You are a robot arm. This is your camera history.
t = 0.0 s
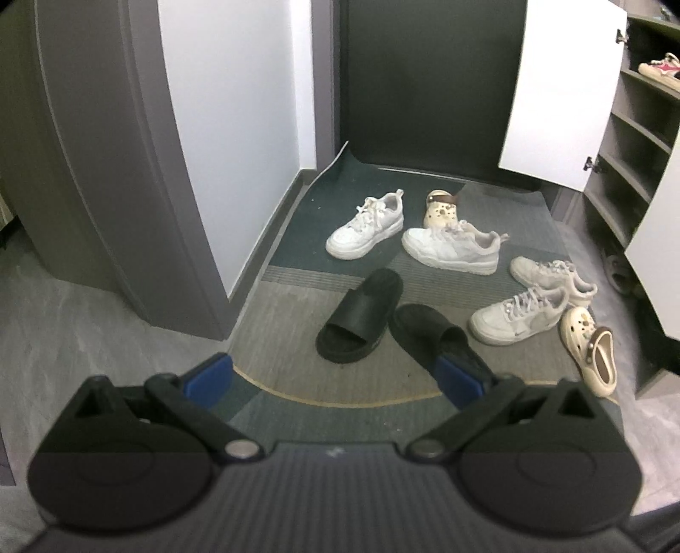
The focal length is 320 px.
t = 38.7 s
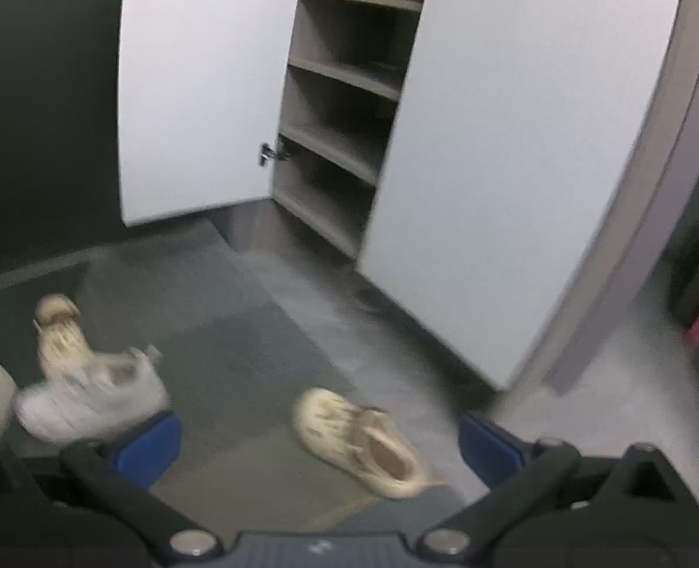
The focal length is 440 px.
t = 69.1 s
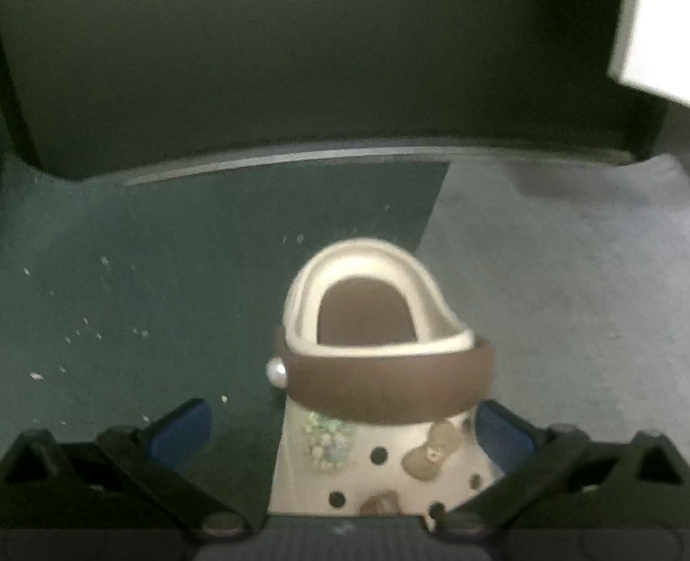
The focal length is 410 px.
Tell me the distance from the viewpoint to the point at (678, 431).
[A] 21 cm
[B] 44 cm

[A] 21 cm

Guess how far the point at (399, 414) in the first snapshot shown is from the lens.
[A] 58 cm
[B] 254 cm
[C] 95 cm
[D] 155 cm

[A] 58 cm

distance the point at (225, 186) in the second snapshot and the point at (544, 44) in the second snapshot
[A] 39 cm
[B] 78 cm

[B] 78 cm

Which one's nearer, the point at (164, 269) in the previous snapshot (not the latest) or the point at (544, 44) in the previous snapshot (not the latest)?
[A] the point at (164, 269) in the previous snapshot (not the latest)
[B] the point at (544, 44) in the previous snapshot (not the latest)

[B] the point at (544, 44) in the previous snapshot (not the latest)

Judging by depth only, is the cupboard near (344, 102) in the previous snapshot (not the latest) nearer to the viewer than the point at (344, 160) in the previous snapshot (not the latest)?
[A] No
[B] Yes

[A] No

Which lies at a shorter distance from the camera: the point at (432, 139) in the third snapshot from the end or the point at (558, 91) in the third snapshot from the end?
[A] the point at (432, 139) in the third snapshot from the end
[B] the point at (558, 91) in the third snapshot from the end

[B] the point at (558, 91) in the third snapshot from the end

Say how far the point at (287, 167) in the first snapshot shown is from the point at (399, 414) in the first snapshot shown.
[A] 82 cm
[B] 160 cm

[A] 82 cm

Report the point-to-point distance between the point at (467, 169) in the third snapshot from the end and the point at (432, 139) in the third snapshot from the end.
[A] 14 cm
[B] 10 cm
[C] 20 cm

[C] 20 cm

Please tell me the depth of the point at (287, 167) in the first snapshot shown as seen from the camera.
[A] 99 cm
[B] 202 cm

[A] 99 cm

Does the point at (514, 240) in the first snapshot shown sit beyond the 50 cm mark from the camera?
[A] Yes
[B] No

[A] Yes

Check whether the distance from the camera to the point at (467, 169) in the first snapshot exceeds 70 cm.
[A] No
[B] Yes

[B] Yes

